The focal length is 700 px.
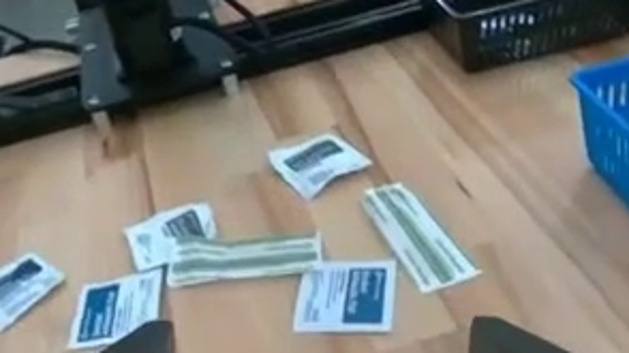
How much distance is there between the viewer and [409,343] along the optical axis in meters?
0.332

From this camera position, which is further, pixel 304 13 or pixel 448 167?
pixel 304 13

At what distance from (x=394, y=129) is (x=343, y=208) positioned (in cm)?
8.8

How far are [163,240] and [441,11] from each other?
0.865 ft

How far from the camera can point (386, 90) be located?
0.525 meters

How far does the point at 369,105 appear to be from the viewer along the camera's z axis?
511 mm

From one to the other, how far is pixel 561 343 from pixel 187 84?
33.9 centimetres

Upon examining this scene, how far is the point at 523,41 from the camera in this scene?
0.518 metres

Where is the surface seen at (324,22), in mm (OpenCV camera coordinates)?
(7, -133, 615)

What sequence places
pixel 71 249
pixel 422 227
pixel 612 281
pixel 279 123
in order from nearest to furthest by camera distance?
pixel 612 281
pixel 422 227
pixel 71 249
pixel 279 123

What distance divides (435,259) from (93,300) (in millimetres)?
193

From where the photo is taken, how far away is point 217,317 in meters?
0.362

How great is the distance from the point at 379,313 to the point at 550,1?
0.904 feet

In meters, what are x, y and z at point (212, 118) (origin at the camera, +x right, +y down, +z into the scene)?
(-0.078, -0.043, 0.528)

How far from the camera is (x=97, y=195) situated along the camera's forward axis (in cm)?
46.8

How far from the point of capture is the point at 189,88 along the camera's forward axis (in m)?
0.547

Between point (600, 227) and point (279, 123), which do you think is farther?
point (279, 123)

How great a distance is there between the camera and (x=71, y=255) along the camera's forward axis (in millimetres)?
420

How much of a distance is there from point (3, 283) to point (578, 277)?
32.6cm

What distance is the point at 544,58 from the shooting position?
0.531 m

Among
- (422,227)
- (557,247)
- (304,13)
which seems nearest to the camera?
(557,247)

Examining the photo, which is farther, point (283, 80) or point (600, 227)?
point (283, 80)

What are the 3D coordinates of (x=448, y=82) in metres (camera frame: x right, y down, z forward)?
(0.097, -0.068, 0.523)
